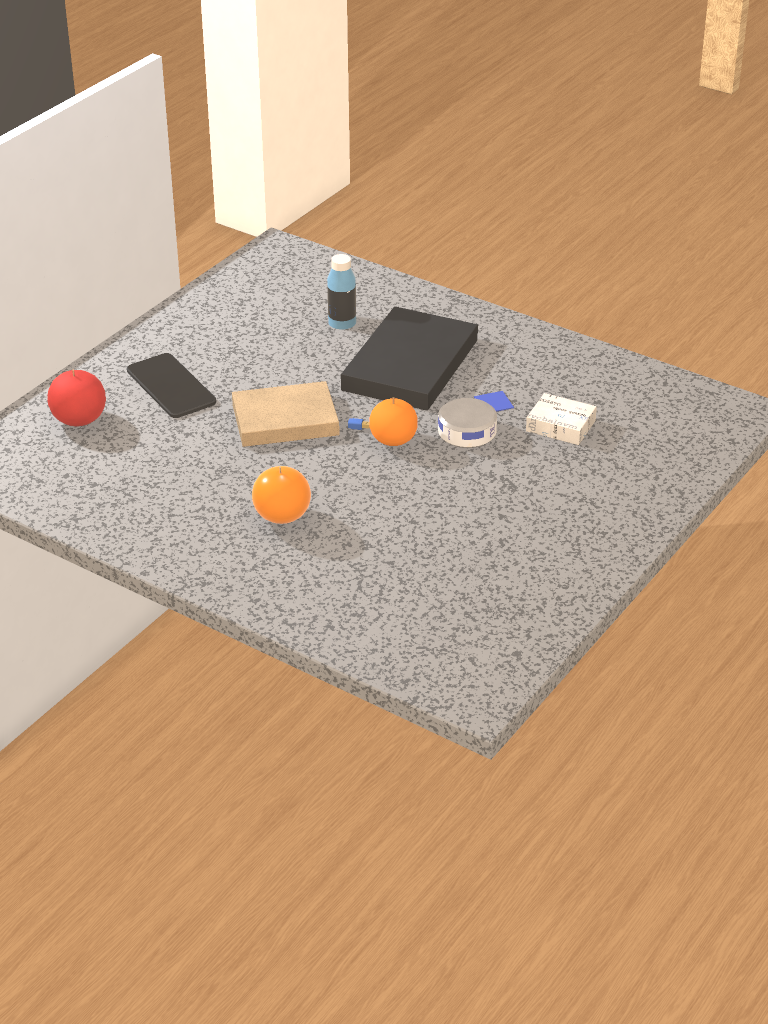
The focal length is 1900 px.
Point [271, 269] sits 3.1 metres from the camera.
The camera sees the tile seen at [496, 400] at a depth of 2.8 metres.
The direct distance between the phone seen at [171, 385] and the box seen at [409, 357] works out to 0.4 metres.
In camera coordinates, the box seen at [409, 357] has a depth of 2.9 metres.
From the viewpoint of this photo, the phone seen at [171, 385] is 2.9 metres away.
